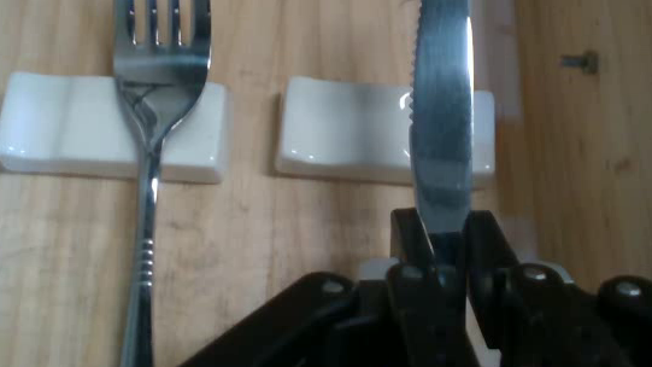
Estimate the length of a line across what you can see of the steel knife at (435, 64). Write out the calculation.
True size ≈ 1.4 cm
Endpoints: (415, 64), (473, 65)
Size in the image = sqrt((473 - 415)^2 + (65 - 64)^2) = 58 px
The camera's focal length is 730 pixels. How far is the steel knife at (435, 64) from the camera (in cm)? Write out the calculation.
Distance from the camera = focal length * true size / size in the image = 730 * 1.4 / 58 = 17.6 cm
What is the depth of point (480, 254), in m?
0.16
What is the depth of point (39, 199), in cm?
25.4
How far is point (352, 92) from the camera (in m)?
0.25
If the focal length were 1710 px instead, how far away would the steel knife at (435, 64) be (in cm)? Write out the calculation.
Distance from the camera = focal length * true size / size in the image = 1710 * 1.4 / 58 = 41.3 cm
